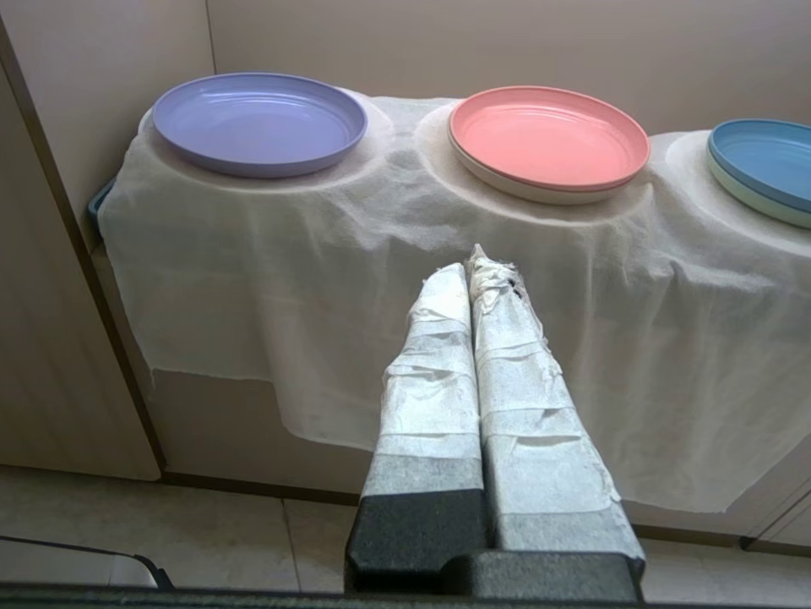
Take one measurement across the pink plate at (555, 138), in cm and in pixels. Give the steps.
Physical size: about 19.6 cm
Opposite edges: (450, 118), (647, 157)
Size in pixels = sqrt((647 - 450)^2 + (157 - 118)^2) = 201 px
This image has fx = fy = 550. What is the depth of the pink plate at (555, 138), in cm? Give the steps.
Depth = focal length * physical size / size in pixels = 550 * 19.6 / 201 = 53.6 cm
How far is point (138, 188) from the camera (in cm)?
45.5
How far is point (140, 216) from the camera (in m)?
0.461
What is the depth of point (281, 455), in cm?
68.3
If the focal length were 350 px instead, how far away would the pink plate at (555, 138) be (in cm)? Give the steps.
Depth = focal length * physical size / size in pixels = 350 * 19.6 / 201 = 34.1 cm
